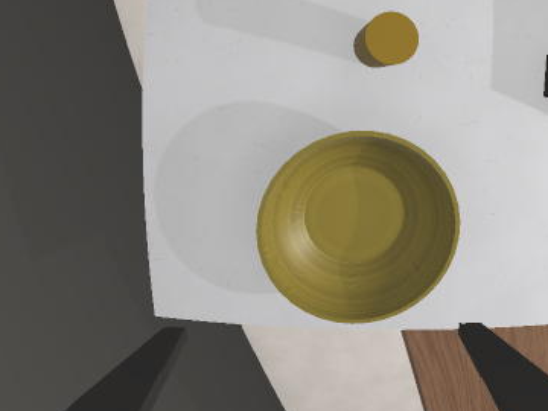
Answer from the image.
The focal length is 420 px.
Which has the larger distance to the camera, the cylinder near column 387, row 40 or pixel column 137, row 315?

pixel column 137, row 315

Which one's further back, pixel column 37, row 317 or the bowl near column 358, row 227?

pixel column 37, row 317

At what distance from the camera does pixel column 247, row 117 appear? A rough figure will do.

~26 centimeters

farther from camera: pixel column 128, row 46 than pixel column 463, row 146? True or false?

true

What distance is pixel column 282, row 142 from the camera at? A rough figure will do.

~27 centimeters

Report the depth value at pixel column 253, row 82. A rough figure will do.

~26 centimeters

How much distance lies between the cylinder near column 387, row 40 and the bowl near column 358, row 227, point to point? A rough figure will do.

~13 centimeters

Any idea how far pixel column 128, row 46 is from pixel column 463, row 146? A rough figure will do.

~81 centimeters

